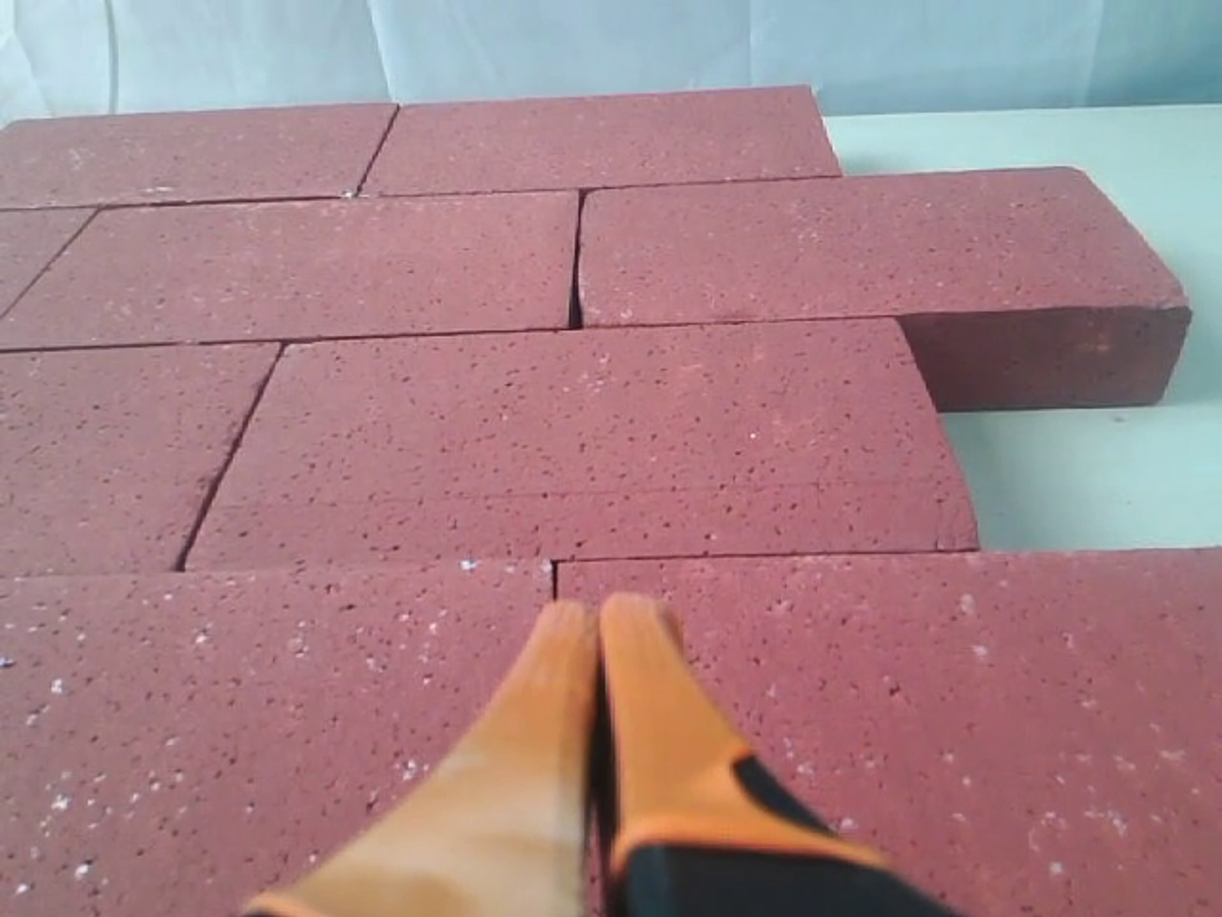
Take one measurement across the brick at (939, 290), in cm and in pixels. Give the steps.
Actual span: about 23.2 cm
Opposite edges: (581, 302), (1178, 283)
Span in pixels = sqrt((1178 - 581)^2 + (302 - 283)^2) = 597 px
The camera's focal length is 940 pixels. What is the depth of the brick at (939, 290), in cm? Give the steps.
Distance = focal length * actual span / span in pixels = 940 * 23.2 / 597 = 36.5 cm
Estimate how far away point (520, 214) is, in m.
0.443
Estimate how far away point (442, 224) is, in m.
0.441
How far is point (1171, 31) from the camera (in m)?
0.604
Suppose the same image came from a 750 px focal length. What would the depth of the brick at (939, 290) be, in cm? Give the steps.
Distance = focal length * actual span / span in pixels = 750 * 23.2 / 597 = 29.1 cm
